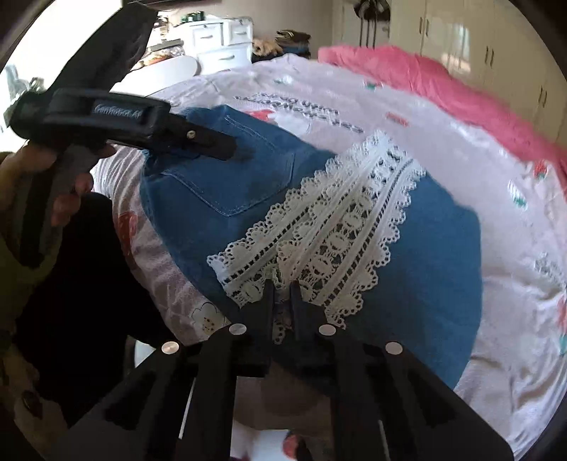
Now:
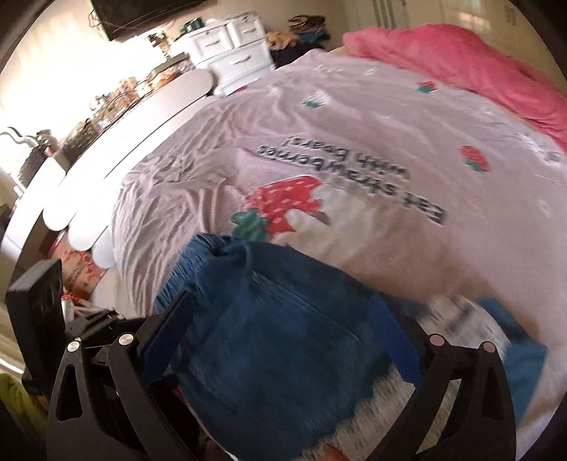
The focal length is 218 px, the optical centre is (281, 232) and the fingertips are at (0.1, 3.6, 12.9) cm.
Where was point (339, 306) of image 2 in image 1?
[280, 139]
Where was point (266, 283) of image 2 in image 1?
[233, 121]
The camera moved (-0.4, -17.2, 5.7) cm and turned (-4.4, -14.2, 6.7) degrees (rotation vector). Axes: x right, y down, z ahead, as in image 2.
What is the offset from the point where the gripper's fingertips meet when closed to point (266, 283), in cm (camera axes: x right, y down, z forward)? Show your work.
In image 1: (233, 121)
Lens distortion: too large to triangulate
Depth by eye: about 15.7 cm
Right of the camera = (x - centre x) * depth / focal length = (266 - 281) * 15.7 / 218 = -1.1 cm
Down from the camera = (y - centre y) * depth / focal length = (283 - 232) * 15.7 / 218 = 3.7 cm
From the fingertips = (right, down, depth) - fingertips = (-1.1, 3.7, 15.7) - (0.1, 3.6, 12.9) = (-1.2, 0.1, 2.8) cm
Between the fingers? no
